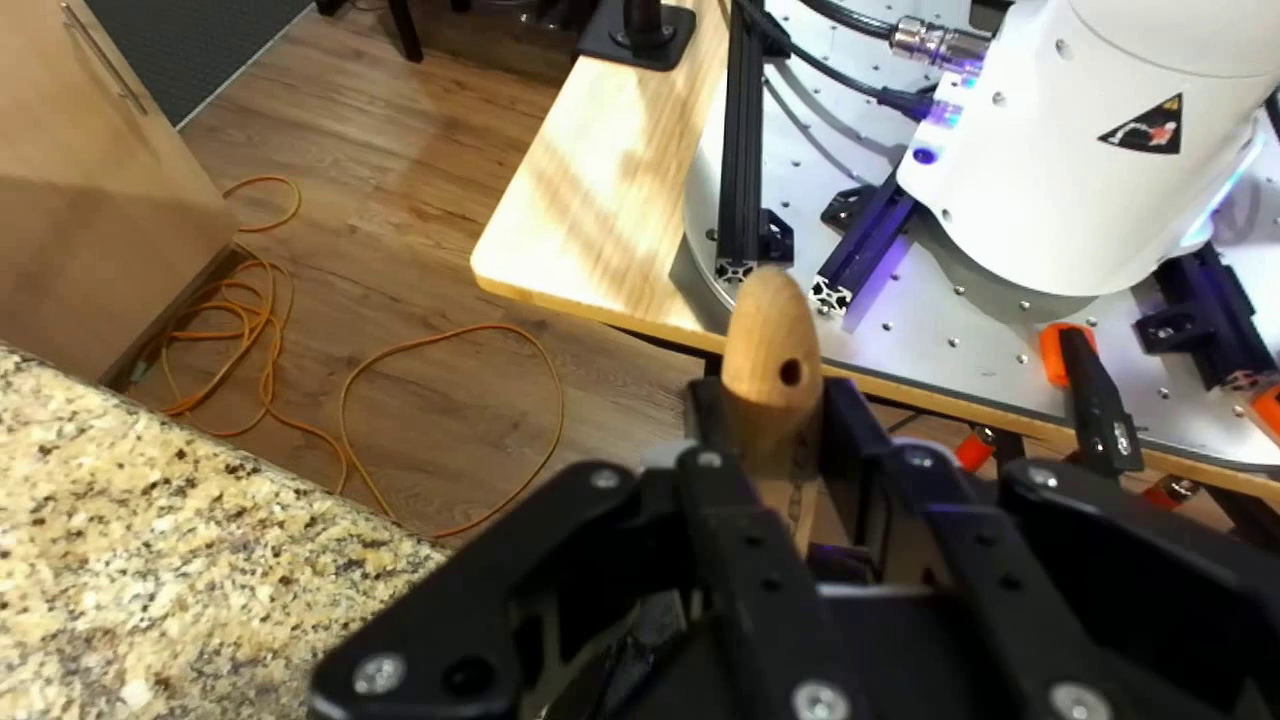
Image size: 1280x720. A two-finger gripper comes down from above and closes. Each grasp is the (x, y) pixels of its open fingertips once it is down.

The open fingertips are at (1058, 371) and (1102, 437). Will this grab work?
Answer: No

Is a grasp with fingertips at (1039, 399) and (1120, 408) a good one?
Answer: Yes

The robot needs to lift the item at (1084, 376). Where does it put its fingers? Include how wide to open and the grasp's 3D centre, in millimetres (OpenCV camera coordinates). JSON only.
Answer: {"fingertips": [[1009, 375], [1134, 399]], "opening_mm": 68, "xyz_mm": [246, 15, 424]}

